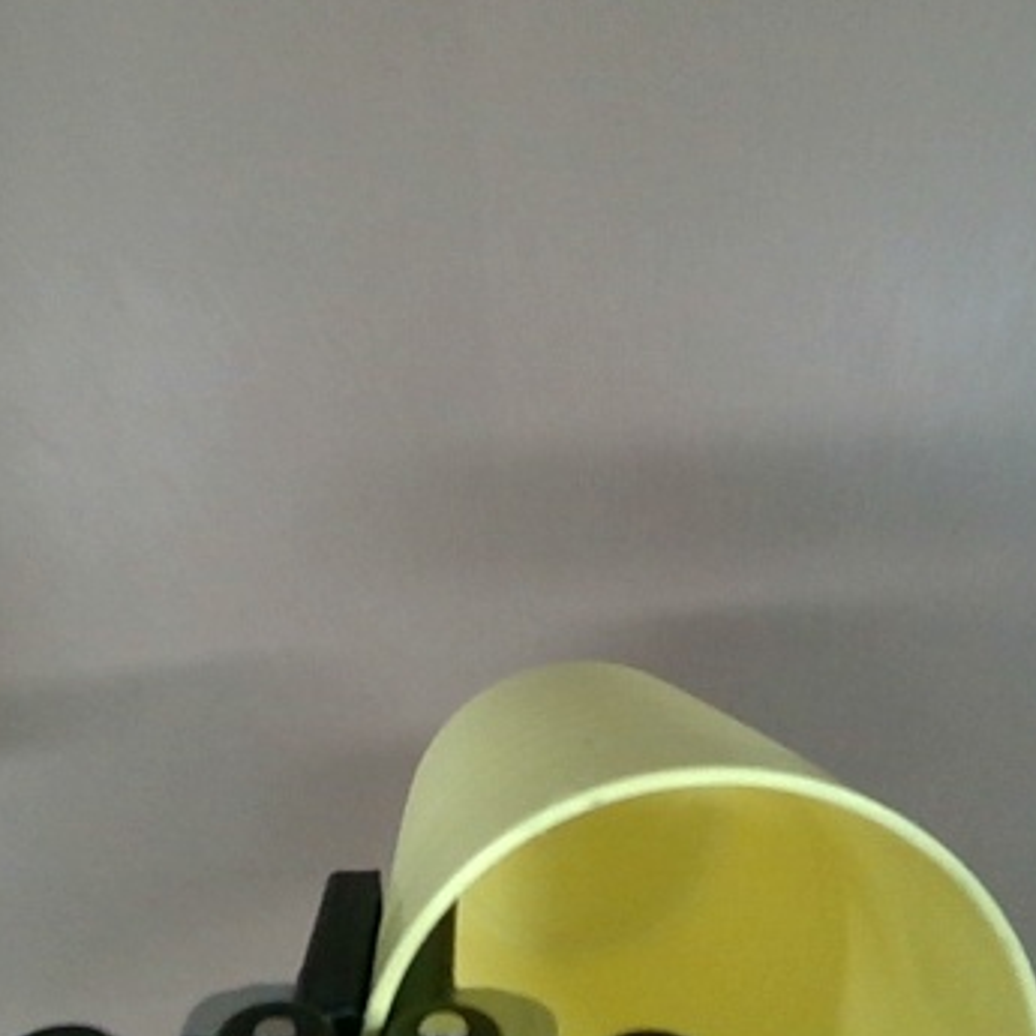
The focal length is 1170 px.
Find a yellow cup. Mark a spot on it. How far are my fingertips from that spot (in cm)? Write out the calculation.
Where the fingertips would meet: at (386, 987), depth ≈ 16.4 cm
Yellow cup: at (647, 866), depth ≈ 20.9 cm
Forward = object depth - fingertip depth = 20.9 - 16.4 = 4.5 cm
Right of the fingertips ≈ 4.4 cm
Down from the fingertips ≈ -0.5 cm
Total distance = sqrt(forward^2 + right^2 + down^2) = sqrt(4.5^2 + 4.4^2 + (-0.5)^2) = 6.3 cm
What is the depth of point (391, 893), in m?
0.15
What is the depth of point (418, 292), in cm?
28.6
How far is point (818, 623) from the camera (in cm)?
30.0
